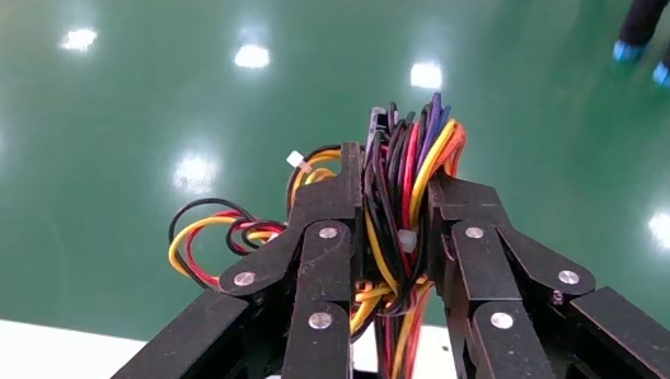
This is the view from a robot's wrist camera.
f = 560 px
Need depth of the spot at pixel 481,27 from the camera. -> 2.71 m.
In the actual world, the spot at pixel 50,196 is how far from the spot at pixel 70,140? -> 0.25 m.
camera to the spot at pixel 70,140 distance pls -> 1.88 m.
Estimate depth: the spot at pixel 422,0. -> 2.83 m.
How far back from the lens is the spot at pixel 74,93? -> 2.04 m.
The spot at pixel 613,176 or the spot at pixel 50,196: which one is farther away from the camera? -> The spot at pixel 613,176.
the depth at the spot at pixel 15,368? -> 0.64 m.
